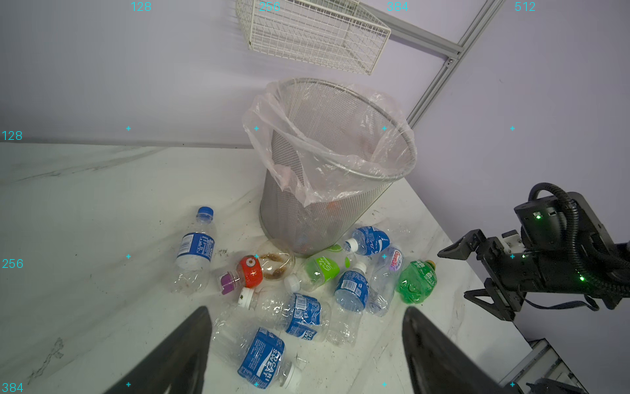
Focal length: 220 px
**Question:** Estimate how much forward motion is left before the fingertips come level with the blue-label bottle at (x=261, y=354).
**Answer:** 12.9 cm

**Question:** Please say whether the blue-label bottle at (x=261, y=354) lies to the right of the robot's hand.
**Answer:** no

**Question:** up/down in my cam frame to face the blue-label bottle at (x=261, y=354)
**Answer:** down

